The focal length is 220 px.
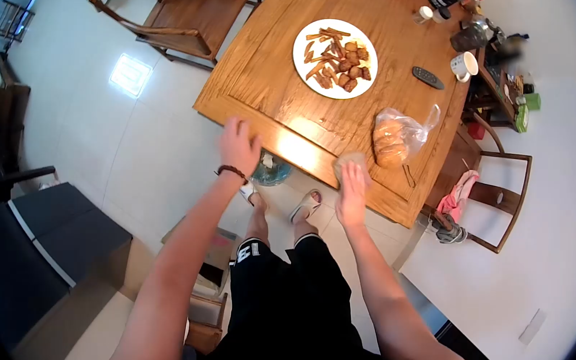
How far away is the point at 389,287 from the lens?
36.9 centimetres

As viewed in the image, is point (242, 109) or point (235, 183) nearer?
point (235, 183)

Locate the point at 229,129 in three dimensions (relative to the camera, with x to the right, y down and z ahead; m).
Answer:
(-0.141, -0.119, 0.513)

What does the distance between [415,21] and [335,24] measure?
1.111 feet

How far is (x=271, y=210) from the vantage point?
1.464m

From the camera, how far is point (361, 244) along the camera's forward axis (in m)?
0.497

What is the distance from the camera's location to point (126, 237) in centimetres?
139.6

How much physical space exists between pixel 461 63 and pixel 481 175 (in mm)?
838

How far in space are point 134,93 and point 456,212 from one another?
13.983 feet

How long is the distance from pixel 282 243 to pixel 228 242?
48.3cm

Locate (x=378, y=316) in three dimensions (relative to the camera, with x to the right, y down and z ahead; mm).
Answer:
(172, 266, 341)

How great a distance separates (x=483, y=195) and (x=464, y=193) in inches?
5.22

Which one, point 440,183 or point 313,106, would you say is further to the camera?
point 440,183

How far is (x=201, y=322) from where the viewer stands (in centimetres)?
129.1

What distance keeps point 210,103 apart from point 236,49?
16.9cm

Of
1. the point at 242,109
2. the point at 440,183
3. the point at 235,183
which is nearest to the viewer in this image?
the point at 235,183

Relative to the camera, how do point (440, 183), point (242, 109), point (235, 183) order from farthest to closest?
1. point (440, 183)
2. point (242, 109)
3. point (235, 183)

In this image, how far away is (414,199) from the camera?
2.148 ft

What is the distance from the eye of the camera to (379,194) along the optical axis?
2.084 feet

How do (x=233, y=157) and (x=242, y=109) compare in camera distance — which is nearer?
(x=233, y=157)

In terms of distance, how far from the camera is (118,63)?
115.78 inches

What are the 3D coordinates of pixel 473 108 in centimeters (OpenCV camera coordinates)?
(132.7, -47.3, 110.1)

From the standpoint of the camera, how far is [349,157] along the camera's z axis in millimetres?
588
